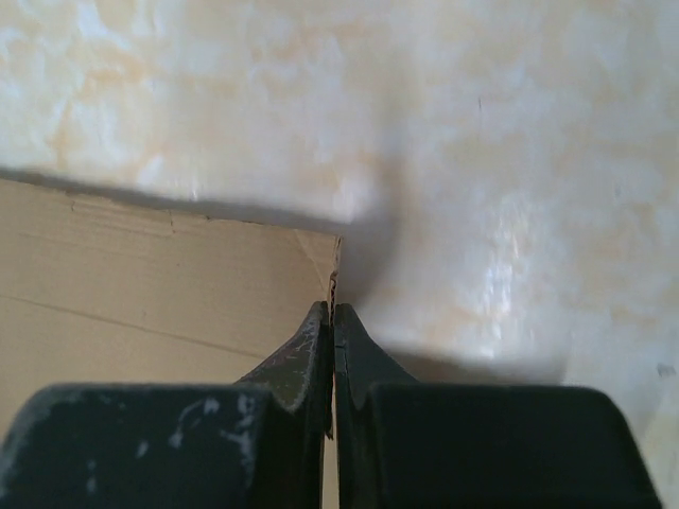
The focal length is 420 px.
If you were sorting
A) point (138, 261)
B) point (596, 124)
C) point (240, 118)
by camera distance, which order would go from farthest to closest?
point (138, 261) → point (240, 118) → point (596, 124)

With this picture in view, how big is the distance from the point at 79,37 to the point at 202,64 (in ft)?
0.191

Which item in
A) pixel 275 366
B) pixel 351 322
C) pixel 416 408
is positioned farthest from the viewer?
pixel 351 322

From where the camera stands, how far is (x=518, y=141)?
0.530ft

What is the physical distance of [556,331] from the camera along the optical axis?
0.591ft

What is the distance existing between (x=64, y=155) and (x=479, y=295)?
0.205m

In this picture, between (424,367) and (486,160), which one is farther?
(424,367)

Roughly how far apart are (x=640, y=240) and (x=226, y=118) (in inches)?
6.99

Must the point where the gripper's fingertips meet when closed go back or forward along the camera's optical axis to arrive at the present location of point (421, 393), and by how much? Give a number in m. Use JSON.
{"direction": "back", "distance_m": 0.116}

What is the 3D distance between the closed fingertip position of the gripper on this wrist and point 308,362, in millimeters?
60

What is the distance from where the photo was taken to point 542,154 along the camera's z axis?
0.161 metres

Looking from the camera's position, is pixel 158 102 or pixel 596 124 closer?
pixel 596 124

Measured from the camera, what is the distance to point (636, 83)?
149mm

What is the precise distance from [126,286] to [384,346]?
0.130 meters

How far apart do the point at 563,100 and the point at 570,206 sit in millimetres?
41

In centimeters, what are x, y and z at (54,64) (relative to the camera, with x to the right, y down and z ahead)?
(-12.8, -8.7, 18.5)

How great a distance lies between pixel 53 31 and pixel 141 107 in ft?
0.164

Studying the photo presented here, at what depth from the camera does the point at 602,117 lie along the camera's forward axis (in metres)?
0.154

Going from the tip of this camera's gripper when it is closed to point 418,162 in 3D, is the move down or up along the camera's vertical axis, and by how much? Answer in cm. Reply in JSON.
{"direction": "up", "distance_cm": 5.9}

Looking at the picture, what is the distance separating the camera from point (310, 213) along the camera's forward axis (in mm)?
185

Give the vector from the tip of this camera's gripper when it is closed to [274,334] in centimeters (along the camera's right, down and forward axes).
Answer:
(-2.7, 1.6, 4.6)

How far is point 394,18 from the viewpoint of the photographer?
0.514 ft

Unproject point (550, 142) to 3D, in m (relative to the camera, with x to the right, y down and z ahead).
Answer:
(0.082, -0.045, 0.160)

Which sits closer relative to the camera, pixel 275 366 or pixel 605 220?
pixel 275 366

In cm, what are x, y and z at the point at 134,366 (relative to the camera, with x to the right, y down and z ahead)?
(-10.8, 5.7, 21.8)

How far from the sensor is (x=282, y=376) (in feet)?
0.263

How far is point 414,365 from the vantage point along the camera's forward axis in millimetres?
197
